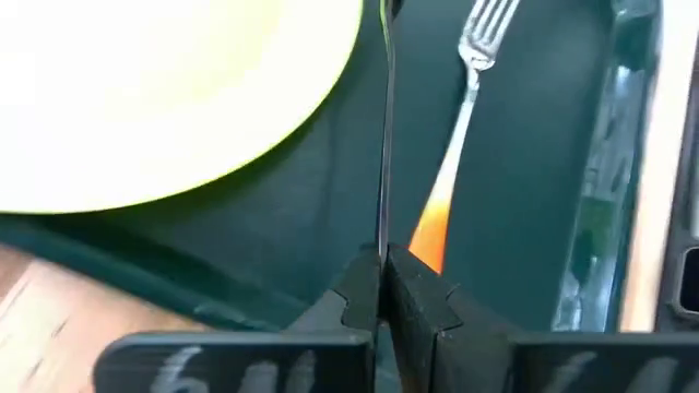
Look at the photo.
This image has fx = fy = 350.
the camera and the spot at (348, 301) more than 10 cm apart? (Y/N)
N

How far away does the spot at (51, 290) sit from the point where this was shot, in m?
~0.141 m

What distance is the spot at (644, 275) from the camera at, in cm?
~22.5 cm

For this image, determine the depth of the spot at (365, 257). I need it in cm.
~9.3 cm

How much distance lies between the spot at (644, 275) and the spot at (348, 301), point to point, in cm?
~24.8 cm

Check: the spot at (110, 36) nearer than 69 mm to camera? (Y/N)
N

